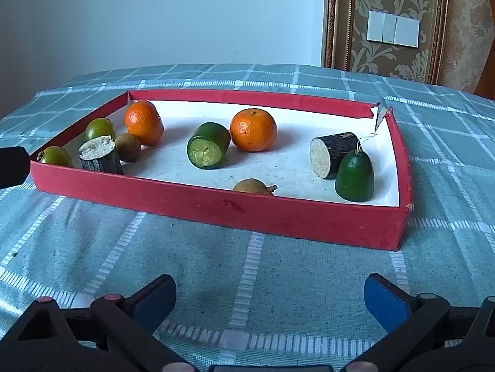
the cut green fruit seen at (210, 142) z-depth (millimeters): 248
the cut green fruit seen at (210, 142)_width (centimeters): 3.2
